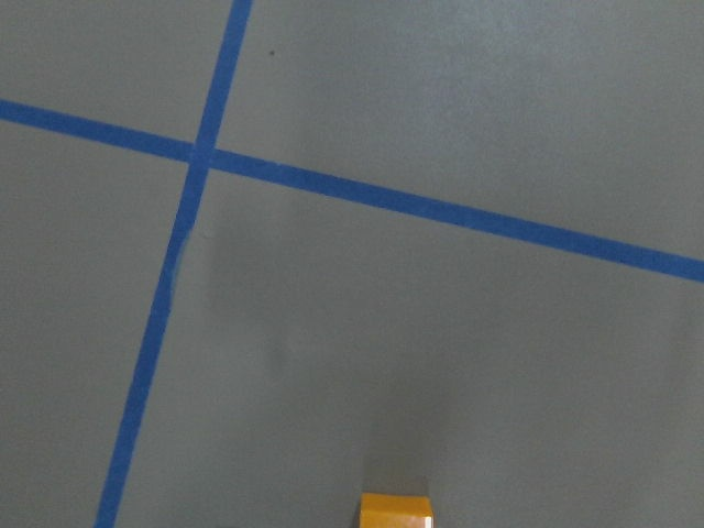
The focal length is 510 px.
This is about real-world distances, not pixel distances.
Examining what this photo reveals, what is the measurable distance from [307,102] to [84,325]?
5.98 inches

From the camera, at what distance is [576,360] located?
9.25 inches

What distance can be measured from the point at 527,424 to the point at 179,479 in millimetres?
165

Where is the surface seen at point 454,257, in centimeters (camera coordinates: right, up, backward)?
(4.8, 0.2, -23.9)

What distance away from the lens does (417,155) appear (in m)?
0.241

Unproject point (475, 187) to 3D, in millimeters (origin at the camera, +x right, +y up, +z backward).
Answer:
(58, 35, -240)

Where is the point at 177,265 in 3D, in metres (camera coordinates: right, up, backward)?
(-0.084, -0.002, -0.244)

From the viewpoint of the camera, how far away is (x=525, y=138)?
0.785 feet

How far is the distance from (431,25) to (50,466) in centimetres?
28.0

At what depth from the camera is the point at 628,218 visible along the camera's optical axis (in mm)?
236

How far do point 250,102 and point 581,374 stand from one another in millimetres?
202

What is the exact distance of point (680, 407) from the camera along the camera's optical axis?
0.762 feet

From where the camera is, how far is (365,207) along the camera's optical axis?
242 mm

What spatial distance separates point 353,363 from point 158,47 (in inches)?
7.10

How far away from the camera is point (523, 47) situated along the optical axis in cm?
24.1

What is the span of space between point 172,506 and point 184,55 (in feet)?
0.711

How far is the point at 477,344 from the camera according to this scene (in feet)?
0.778

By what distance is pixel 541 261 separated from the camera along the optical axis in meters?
0.237
